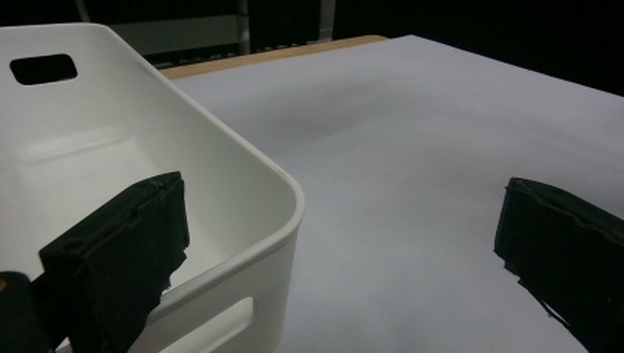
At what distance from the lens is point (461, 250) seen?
222 mm

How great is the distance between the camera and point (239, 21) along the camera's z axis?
4.760 feet

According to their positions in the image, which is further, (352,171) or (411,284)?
(352,171)

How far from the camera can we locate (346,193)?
0.261 metres

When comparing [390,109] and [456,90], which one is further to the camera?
[456,90]

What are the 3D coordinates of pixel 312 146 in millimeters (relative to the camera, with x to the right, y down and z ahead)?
(2, -29, 314)

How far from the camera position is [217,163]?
0.159 metres

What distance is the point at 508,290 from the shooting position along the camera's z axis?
19.9cm

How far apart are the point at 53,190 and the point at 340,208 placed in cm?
21.4

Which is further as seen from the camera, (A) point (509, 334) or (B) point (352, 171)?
(B) point (352, 171)

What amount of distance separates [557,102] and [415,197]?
1.178ft

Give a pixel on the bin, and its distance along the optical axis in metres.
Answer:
[243, 183], 0.142 metres

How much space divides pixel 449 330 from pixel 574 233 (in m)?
0.132

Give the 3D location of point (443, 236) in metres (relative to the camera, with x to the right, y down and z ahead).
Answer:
(0.097, 0.044, 0.232)

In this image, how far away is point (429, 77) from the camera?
49.8cm

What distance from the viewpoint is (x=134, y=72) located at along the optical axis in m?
0.215

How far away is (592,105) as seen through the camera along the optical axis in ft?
1.514

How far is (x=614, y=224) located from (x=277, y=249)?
0.080 meters
